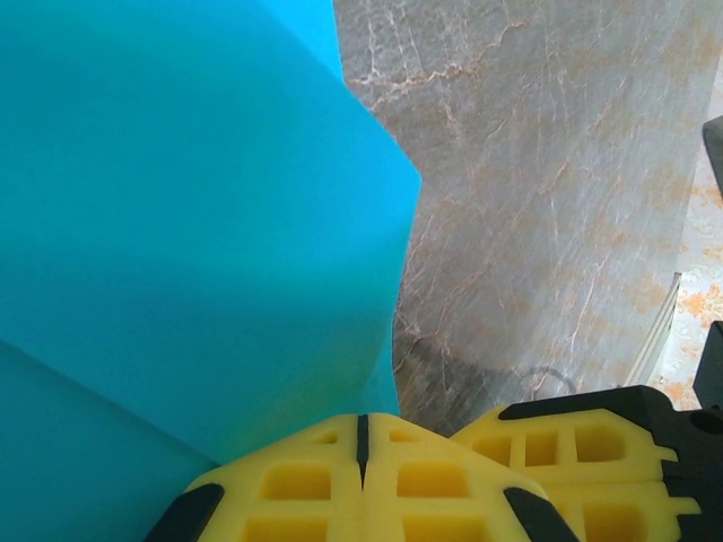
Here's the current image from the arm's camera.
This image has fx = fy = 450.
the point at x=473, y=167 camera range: 4.4 inches
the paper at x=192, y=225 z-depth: 2.2 inches
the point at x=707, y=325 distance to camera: 21.3 inches
